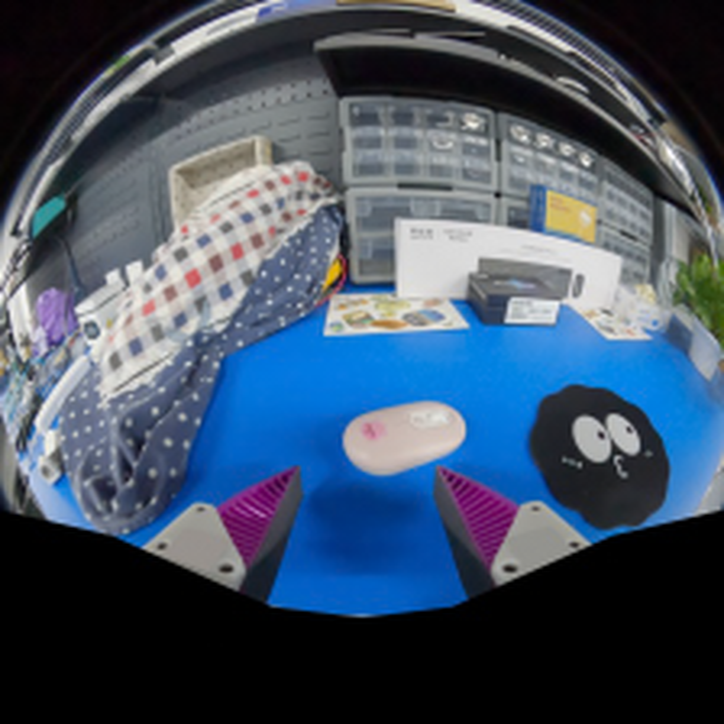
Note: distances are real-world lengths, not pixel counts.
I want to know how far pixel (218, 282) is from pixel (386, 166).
Roughly 13.7 in.
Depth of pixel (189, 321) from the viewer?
Roughly 12.2 in.
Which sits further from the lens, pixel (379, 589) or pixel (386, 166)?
Pixel (386, 166).
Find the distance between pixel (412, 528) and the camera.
Roughly 6.7 in.
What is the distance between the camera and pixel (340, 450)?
Roughly 9.2 in.
